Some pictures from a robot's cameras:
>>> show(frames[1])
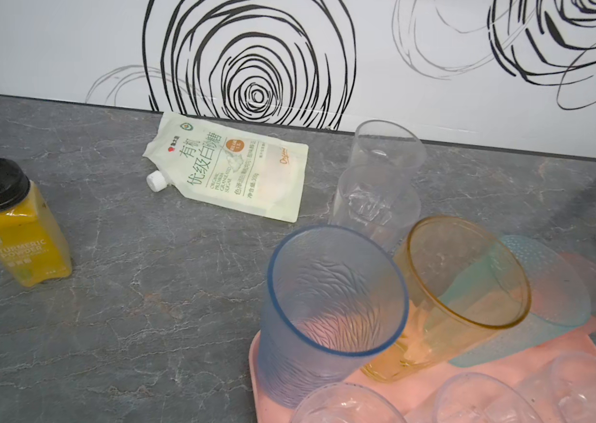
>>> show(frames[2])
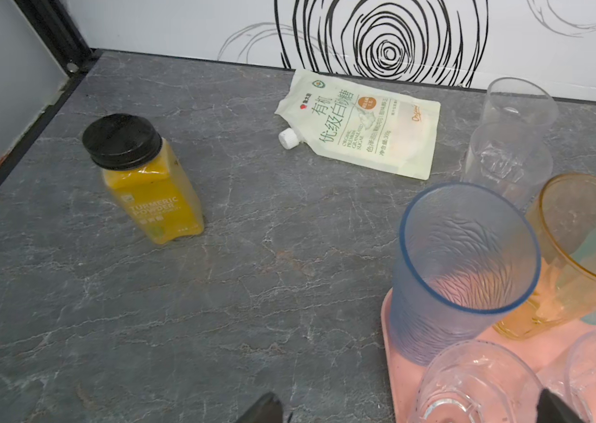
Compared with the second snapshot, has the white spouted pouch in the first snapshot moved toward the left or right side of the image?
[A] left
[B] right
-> A
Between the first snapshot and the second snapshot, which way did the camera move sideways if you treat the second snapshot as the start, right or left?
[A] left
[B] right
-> B
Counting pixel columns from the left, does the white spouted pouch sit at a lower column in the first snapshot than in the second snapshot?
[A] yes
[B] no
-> A
